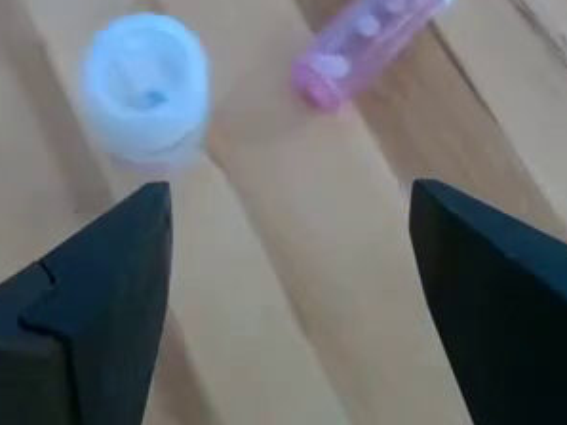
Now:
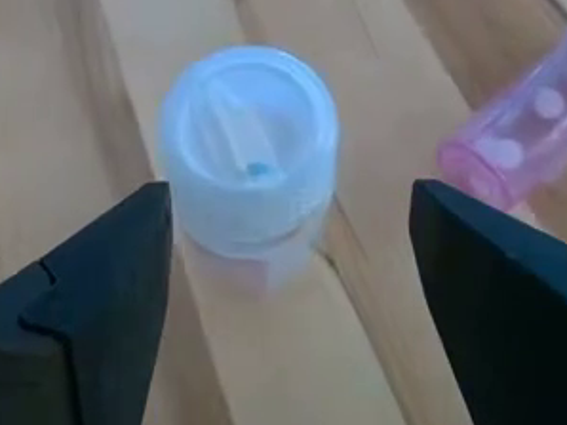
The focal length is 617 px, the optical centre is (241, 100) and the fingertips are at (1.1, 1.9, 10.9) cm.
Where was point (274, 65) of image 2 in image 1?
[163, 29]
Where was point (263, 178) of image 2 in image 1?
[159, 107]
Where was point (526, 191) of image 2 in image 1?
[352, 93]
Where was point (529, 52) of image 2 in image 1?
out of view
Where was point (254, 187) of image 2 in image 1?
[152, 114]
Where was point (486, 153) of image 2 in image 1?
[323, 67]
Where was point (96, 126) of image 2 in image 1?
[12, 63]
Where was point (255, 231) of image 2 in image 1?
[156, 143]
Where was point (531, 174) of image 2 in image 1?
[356, 80]
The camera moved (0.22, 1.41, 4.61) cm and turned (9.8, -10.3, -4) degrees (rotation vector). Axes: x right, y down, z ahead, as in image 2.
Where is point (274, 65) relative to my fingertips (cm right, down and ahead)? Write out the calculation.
Match in image 1: (163, 29)
Lens distortion: small
Corrected for the turn = (163, 29) rotated by (-9.8, 10.3, 4) degrees = (276, 134)
Shift in y = 134 − 65 = 69 px
Pixels from centre = 134 − 100 = 34 px
Depth = (focal length × move down − pixels from centre × move ahead) ÷ shift = (617 × 1.41 − 34 × 4.61) ÷ 69 = (869.97 − 156.74) ÷ 69 = 713.23 ÷ 69 = 10.3 cm
Right of the camera = (x − centre x) × depth ÷ focal length = (274 − 241) × 10.3 ÷ 617 = 0.6 cm
Down from the camera = (y − centre y) × depth ÷ focal length = (65 − 100) × 10.3 ÷ 617 = -0.6 cm
From the fingertips = (right, down, depth) − fingertips = (0.6, -0.6, 10.3) − (1.1, 1.9, 10.9) = (-0.5, -2.5, -0.6) cm
Between the fingers? no
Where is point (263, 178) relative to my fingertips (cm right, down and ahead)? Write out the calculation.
Match in image 1: (159, 107)
Lens distortion: small
Corrected for the turn = (159, 107) rotated by (-9.8, 10.3, 4) degrees = (266, 212)
Shift in y = 212 − 178 = 34 px
Pixels from centre = 212 − 100 = 112 px
Depth = (focal length × move down − pixels from centre × move ahead) ÷ shift = (617 × 1.41 − 112 × 4.61) ÷ 34 = (869.97 − 516.32) ÷ 34 = 353.65 ÷ 34 = 10.4 cm
Right of the camera = (x − centre x) × depth ÷ focal length = (263 − 241) × 10.4 ÷ 617 = 0.4 cm
Down from the camera = (y − centre y) × depth ÷ focal length = (178 − 100) × 10.4 ÷ 617 = 1.3 cm
From the fingertips = (right, down, depth) − fingertips = (0.4, 1.3, 10.4) − (1.1, 1.9, 10.9) = (-0.7, -0.6, -0.5) cm
Between the fingers? yes
